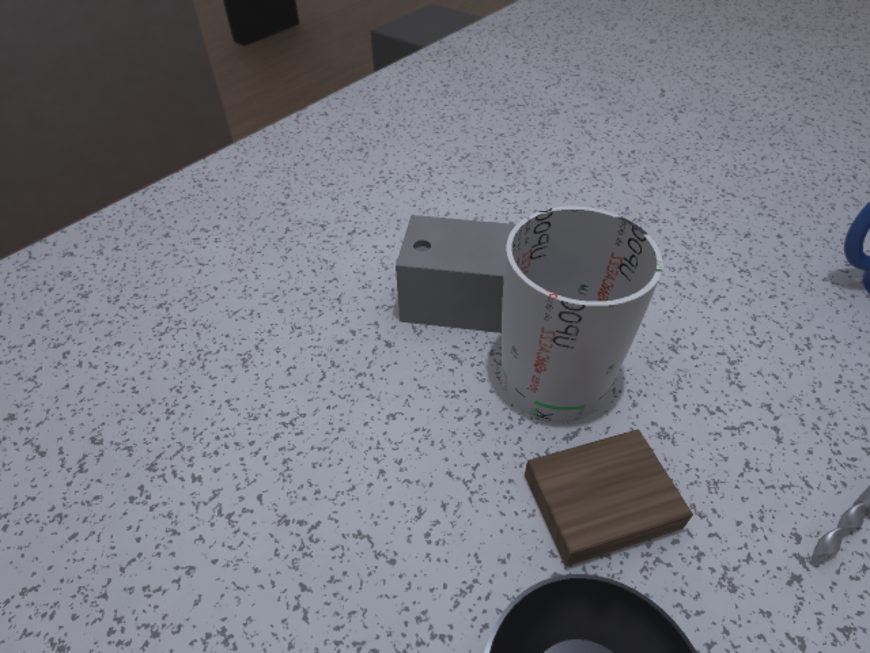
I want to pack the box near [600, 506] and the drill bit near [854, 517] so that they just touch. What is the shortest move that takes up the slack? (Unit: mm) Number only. 55
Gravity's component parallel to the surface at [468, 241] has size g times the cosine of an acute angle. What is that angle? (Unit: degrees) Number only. 90
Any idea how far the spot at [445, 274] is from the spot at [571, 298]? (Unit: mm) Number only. 75
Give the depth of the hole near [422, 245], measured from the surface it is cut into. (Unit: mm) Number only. 5
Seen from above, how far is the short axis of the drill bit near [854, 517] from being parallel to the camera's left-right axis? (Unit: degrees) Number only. 54
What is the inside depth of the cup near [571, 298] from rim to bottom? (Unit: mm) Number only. 95
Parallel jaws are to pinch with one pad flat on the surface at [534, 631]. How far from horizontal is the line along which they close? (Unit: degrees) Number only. 47
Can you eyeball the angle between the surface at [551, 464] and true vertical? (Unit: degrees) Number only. 90
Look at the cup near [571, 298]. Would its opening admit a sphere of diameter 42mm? Yes
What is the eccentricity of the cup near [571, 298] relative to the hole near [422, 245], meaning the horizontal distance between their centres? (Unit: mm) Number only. 101
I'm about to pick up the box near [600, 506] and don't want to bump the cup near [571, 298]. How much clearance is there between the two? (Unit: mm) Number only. 21
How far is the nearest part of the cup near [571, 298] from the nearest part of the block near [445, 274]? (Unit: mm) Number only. 7
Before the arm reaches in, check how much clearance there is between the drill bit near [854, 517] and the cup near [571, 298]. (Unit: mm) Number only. 116
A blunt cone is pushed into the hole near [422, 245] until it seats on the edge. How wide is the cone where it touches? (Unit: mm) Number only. 11
